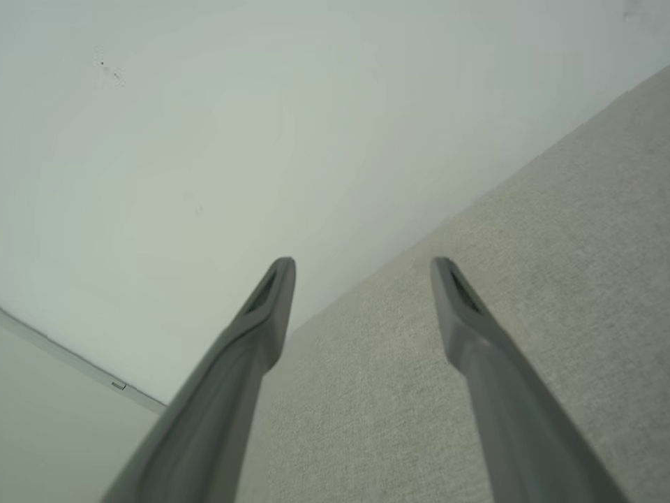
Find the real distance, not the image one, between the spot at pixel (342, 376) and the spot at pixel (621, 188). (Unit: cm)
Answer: Approximately 30.7 cm.
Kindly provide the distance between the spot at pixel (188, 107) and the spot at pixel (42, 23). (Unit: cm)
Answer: Approximately 26.5 cm.
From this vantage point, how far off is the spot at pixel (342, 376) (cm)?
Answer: Approximately 35.7 cm.
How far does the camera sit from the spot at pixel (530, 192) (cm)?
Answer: Approximately 34.2 cm.
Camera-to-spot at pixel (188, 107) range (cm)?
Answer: Approximately 58.9 cm.
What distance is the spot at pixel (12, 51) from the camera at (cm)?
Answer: Approximately 58.2 cm.
